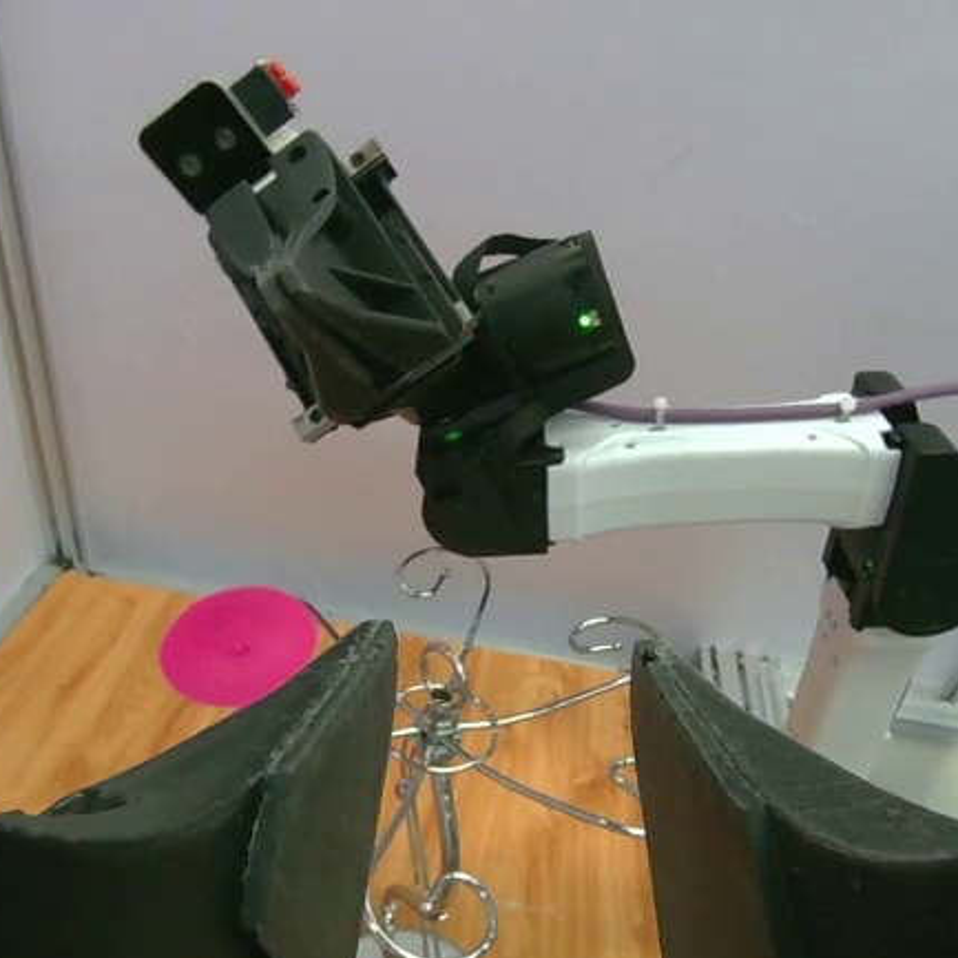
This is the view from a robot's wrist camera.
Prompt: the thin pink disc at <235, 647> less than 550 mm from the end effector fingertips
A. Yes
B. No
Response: A

